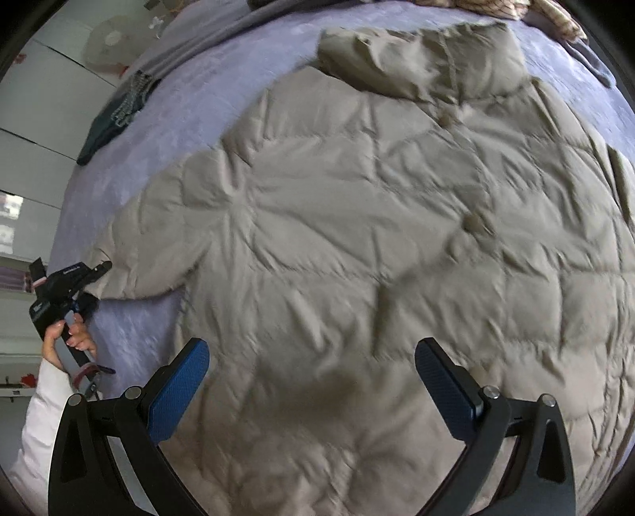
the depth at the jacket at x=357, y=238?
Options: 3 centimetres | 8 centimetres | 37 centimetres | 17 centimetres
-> 17 centimetres
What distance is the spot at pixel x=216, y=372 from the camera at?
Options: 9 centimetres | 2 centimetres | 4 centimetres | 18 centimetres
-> 18 centimetres
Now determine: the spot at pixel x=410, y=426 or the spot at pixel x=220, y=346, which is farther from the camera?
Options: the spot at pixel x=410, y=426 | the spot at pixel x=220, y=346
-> the spot at pixel x=220, y=346
